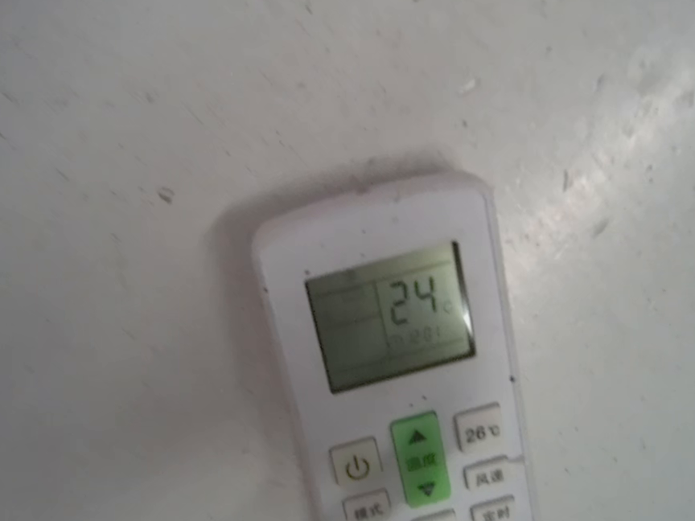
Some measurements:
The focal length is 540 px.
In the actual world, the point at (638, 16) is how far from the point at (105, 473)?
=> Approx. 6.6 inches.
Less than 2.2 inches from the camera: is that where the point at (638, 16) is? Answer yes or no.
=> No.
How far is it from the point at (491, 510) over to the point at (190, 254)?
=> Approx. 3.7 inches.
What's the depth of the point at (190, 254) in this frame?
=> Approx. 5.1 inches.
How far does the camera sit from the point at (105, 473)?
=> Approx. 5.5 inches.
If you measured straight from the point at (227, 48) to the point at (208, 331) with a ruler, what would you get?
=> Approx. 2.5 inches.
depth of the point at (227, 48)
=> Approx. 4.7 inches.
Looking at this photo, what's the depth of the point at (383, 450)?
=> Approx. 5.1 inches.
